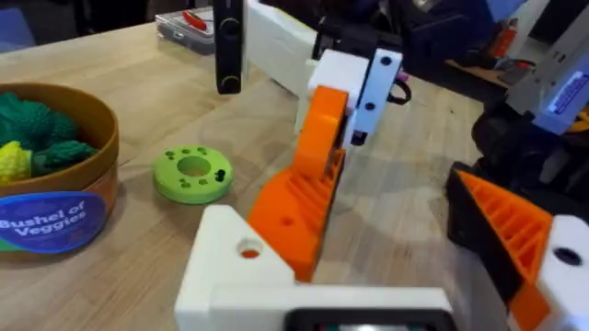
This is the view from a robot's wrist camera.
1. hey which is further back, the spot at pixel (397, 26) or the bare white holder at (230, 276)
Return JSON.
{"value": "spot at pixel (397, 26)"}
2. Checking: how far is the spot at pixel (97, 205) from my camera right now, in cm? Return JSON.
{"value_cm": 27.8}
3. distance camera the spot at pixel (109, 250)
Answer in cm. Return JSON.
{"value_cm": 30.2}
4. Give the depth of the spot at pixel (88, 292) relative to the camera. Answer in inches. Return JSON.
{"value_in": 10.6}
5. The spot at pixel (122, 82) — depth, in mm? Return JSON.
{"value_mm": 532}
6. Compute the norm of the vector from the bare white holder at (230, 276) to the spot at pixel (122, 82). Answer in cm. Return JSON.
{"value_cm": 53.3}
